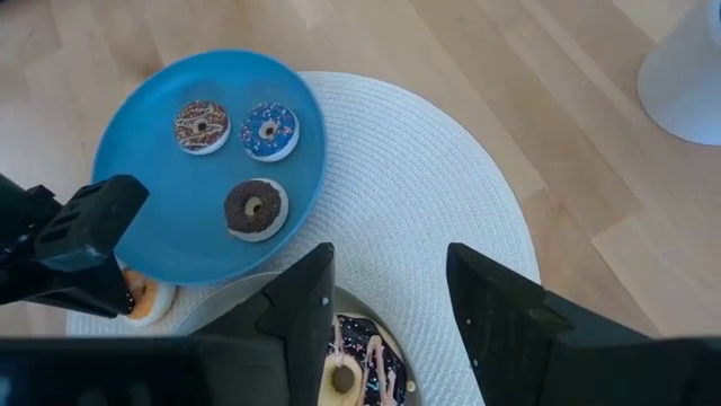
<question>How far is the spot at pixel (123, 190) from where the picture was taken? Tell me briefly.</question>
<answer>Roughly 201 millimetres from the viewpoint.</answer>
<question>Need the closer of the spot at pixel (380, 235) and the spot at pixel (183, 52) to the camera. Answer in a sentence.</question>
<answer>The spot at pixel (380, 235) sits closer.</answer>
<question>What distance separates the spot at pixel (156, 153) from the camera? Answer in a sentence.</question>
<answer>I'd estimate 325 millimetres.</answer>
